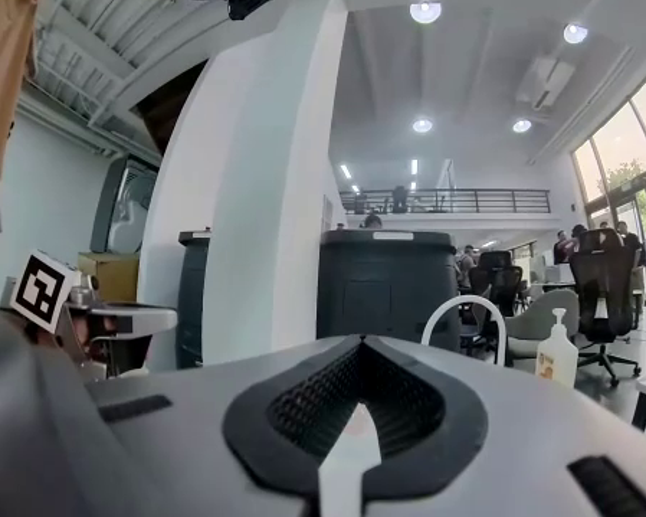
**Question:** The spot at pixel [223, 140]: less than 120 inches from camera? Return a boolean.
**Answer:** True

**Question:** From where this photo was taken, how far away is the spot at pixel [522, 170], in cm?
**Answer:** That's 408.3 centimetres.

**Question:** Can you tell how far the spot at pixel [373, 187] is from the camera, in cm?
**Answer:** Looks like 618.8 centimetres.

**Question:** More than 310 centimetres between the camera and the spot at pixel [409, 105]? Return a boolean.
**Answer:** True

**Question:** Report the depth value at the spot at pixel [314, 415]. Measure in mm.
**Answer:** I'd estimate 80 millimetres.

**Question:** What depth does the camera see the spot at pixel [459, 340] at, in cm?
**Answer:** About 66.9 centimetres.

